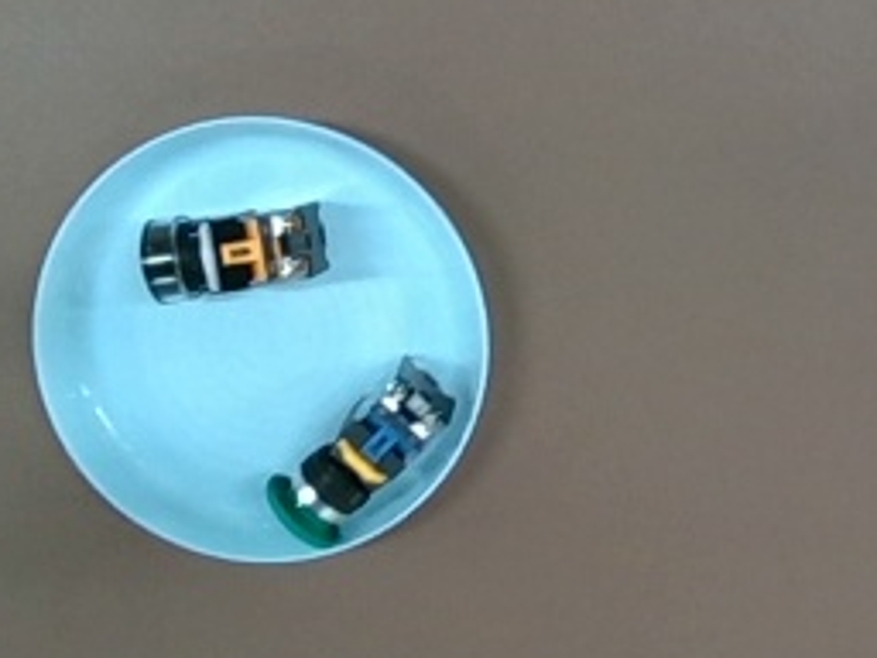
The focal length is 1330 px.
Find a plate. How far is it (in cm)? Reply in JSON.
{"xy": [190, 399], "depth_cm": 56.2}
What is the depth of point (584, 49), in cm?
54.6
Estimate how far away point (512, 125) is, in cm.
54.9
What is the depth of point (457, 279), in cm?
54.9
